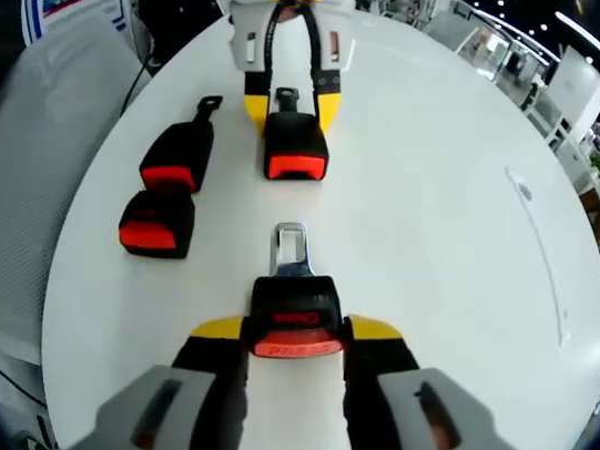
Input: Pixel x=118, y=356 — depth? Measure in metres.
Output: 0.105 m or so.
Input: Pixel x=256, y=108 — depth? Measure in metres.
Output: 0.185 m or so.
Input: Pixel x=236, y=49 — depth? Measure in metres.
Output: 0.141 m or so.
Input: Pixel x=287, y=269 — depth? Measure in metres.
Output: 0.146 m or so.
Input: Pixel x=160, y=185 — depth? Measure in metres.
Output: 0.159 m or so.
